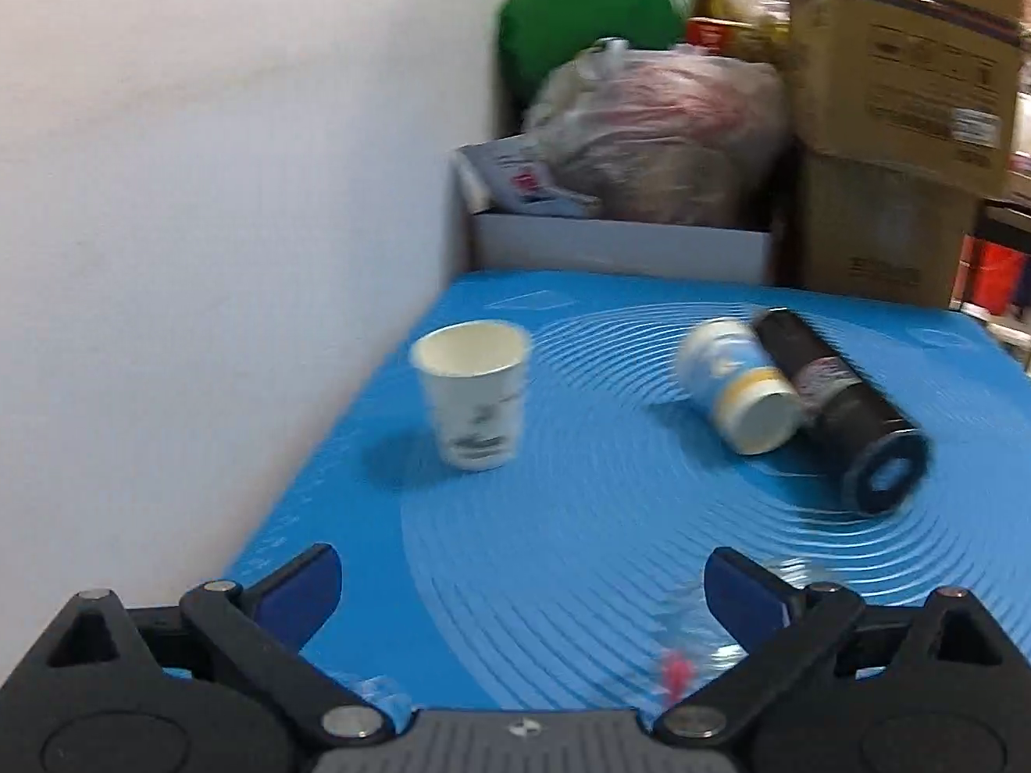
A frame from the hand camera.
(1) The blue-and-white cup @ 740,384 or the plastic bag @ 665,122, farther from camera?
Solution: The plastic bag.
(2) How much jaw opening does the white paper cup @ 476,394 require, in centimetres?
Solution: Approximately 6.4 centimetres.
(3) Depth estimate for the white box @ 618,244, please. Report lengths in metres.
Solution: Approximately 0.684 metres.
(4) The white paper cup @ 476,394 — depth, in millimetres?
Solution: Approximately 345 millimetres.
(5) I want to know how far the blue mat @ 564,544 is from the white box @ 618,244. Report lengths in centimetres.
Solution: Approximately 46.5 centimetres.
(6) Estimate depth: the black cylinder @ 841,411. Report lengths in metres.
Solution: Approximately 0.328 metres.
